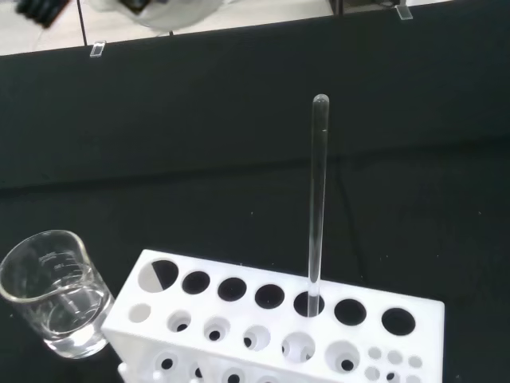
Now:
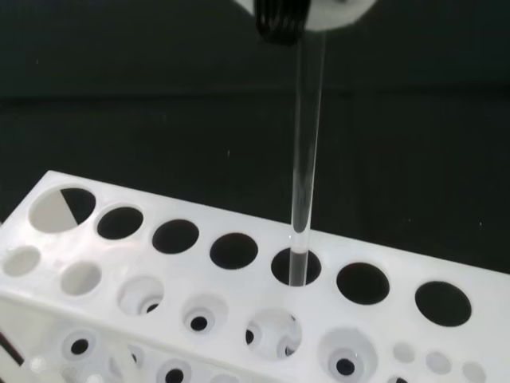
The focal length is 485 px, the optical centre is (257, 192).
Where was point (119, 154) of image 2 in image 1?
[173, 219]
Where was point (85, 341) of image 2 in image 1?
[170, 359]
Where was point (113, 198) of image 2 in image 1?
[189, 265]
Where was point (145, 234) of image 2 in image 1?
[213, 289]
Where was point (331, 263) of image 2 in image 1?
[331, 300]
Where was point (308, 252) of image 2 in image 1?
[319, 295]
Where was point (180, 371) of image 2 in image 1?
[237, 375]
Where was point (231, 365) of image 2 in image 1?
[275, 367]
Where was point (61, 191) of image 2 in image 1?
[153, 262]
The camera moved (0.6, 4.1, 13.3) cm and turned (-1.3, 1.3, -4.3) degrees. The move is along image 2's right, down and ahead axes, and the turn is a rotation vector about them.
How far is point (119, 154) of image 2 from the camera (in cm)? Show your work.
In image 1: (173, 219)
Lens distortion: small
With the camera's turn undone = (173, 219) rotated by (1.3, -1.3, 4.3) degrees = (160, 201)
Parallax in y = 201 − 154 = 47 px
Pixels from centre = 201 − 192 = 9 px
Depth = (focal length × move down − pixels from centre × move ahead) / parallax = (485 × 4.1 − 9 × 13.3) / 47 = (1988.5 − 119.7) / 47 = 1868.8 / 47 = 39.8 cm
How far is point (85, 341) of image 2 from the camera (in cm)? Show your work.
In image 1: (170, 359)
Lens distortion: small
With the camera's turn undone = (170, 359) rotated by (1.3, -1.3, 4.3) degrees = (147, 340)
Parallax in x = 147 − 85 = 62 px
Pixels from centre = 147 − 257 = -110 px
Depth = (focal length × move right − pixels from centre × move ahead) / parallax = (485 × 0.6 − (-110) × 13.3) / 62 = (291 − (-1463)) / 62 = 1754 / 62 = 28.3 cm
